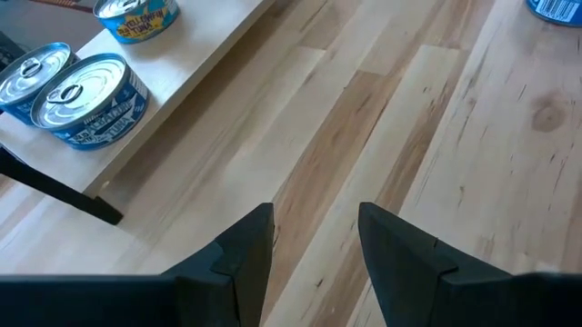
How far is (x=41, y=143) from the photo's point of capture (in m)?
0.264

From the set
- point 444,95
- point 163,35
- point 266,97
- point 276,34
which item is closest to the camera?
point 444,95

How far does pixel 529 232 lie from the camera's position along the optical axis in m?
0.172

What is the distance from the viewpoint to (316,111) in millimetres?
265

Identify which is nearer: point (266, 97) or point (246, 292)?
point (246, 292)

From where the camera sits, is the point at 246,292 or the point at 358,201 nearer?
the point at 246,292

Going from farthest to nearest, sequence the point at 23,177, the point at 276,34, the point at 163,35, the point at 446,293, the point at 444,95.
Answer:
the point at 276,34 > the point at 163,35 > the point at 444,95 > the point at 23,177 > the point at 446,293

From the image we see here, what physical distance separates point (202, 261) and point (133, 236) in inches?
8.37

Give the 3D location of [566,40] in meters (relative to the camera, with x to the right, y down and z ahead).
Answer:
(0.225, -0.104, 0.241)

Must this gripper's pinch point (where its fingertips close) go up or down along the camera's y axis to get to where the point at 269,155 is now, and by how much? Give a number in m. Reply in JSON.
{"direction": "up", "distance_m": 0.028}

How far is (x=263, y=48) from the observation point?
13.26 inches

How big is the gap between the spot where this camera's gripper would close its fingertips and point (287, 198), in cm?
11.6

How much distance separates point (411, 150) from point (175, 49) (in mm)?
246

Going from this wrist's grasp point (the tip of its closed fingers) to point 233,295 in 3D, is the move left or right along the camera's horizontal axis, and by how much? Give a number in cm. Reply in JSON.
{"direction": "left", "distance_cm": 2.2}

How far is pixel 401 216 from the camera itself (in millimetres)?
196

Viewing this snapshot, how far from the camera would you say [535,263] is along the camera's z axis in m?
0.164

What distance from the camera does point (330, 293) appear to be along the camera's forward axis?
18.1cm

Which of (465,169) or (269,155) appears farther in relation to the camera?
(269,155)

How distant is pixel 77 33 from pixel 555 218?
337.1 centimetres

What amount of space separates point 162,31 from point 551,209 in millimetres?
380

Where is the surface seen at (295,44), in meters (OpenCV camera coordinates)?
(0.003, -0.136, 0.327)

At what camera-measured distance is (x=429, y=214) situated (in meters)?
0.192

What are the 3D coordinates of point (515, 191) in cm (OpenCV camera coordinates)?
(14.3, 1.6, 18.7)

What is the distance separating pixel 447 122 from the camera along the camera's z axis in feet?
0.741

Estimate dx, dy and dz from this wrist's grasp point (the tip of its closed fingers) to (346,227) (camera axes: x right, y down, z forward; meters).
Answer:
(0.027, 0.023, 0.092)

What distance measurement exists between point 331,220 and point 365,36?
0.205 metres

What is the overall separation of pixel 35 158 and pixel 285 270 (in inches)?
9.37
